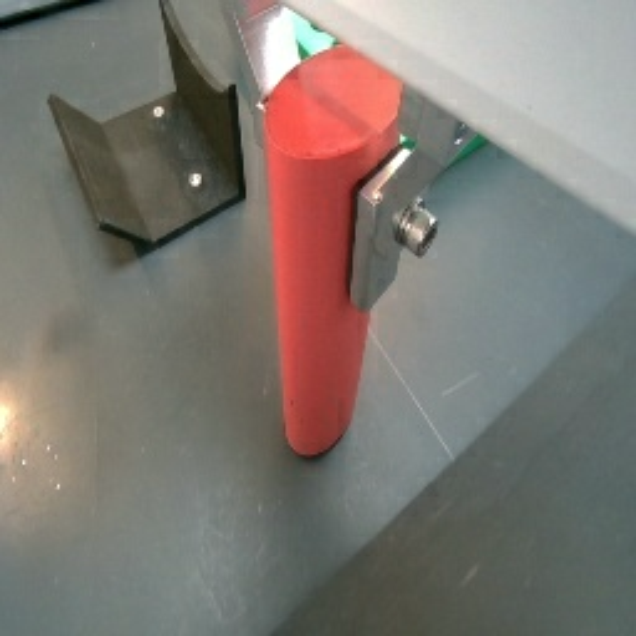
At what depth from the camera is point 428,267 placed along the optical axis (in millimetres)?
288

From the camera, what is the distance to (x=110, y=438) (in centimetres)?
22.5

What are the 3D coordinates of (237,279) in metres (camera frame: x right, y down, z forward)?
(-0.052, -0.021, 0.277)

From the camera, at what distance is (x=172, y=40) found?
1.019ft

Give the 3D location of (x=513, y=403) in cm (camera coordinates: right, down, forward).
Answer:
(12.8, 4.1, 24.4)

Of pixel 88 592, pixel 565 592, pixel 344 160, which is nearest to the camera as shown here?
pixel 344 160

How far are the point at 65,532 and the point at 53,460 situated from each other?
0.109ft

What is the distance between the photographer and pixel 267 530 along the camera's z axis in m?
0.208

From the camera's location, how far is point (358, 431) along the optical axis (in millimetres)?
234

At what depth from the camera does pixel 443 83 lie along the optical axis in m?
0.073

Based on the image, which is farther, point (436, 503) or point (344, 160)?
point (436, 503)

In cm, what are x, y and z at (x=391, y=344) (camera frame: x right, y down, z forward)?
(5.4, 1.3, 26.0)

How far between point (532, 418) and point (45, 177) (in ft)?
1.232

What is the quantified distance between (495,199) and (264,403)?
23.0 cm

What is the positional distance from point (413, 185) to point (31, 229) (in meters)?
0.298

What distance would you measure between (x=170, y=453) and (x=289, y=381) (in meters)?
0.087

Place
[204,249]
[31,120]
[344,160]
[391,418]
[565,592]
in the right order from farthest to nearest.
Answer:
[31,120] > [204,249] > [391,418] > [565,592] > [344,160]

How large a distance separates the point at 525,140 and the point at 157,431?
219mm

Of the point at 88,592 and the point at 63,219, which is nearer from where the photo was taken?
the point at 88,592

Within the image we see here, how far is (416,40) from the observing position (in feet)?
0.245

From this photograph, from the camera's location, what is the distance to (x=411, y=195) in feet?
0.378

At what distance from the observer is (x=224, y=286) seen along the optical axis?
0.273 meters

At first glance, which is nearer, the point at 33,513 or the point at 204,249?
the point at 33,513
